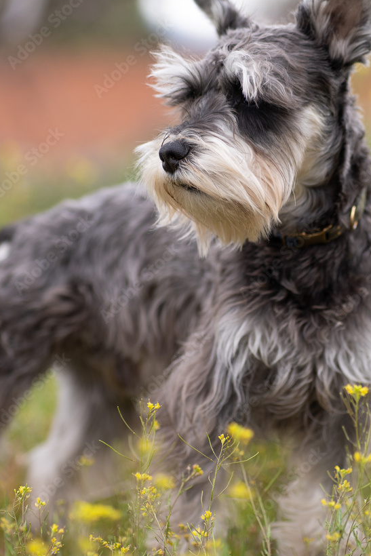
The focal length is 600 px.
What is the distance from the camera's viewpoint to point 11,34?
21.2m

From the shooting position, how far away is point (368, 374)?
9.78 feet

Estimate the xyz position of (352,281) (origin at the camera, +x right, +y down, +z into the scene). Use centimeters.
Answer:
(83, 2, 299)

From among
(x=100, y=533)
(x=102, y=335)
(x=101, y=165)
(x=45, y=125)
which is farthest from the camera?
(x=45, y=125)

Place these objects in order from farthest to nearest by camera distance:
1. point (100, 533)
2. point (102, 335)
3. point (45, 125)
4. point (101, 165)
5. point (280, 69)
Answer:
point (45, 125)
point (101, 165)
point (102, 335)
point (100, 533)
point (280, 69)

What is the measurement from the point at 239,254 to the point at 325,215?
0.49m

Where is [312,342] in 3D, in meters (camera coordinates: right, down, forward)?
(0.63, 0.32, 2.96)

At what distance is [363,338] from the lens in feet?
9.84

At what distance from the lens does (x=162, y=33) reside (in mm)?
4933

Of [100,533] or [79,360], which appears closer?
[100,533]

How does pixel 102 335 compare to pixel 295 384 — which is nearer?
pixel 295 384

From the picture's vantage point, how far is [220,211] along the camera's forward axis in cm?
287

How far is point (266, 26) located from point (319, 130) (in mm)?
694

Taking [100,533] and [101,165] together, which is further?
[101,165]

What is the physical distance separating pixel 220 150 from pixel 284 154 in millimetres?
393

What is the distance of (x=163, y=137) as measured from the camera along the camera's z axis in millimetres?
2989

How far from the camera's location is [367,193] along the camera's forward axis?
3108 mm

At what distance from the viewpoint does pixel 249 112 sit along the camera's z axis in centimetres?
295

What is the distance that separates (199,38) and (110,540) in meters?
14.1

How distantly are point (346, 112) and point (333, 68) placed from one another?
9.2 inches

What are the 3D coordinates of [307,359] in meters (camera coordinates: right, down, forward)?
(0.60, 0.40, 2.95)

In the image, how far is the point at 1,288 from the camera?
3951 mm

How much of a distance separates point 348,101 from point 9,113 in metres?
21.6
